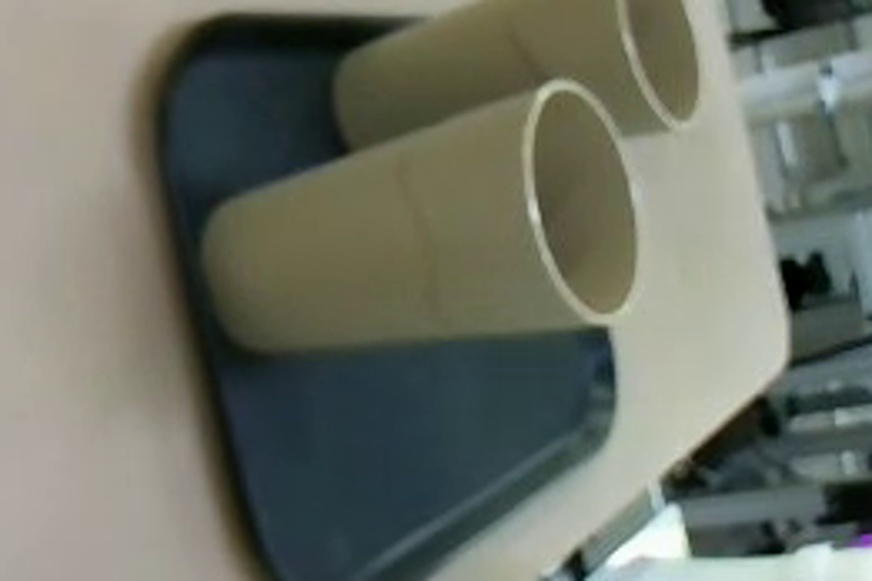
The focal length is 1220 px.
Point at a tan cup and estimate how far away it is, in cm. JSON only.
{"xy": [486, 222], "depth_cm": 39.2}
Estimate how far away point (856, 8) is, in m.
3.372
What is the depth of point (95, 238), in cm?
42.7
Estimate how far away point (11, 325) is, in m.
0.384
